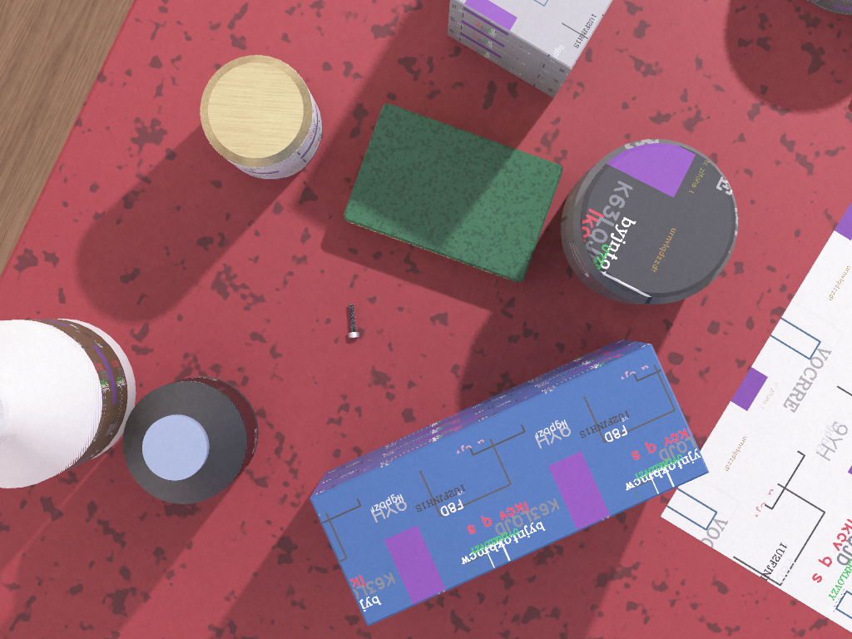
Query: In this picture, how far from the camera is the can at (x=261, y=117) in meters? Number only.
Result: 1.3
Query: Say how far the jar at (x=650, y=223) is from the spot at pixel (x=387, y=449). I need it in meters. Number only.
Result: 0.2
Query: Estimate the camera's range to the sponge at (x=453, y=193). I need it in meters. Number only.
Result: 1.4
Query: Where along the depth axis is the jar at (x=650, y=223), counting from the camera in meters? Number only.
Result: 1.3
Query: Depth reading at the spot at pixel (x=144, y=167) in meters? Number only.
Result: 1.4
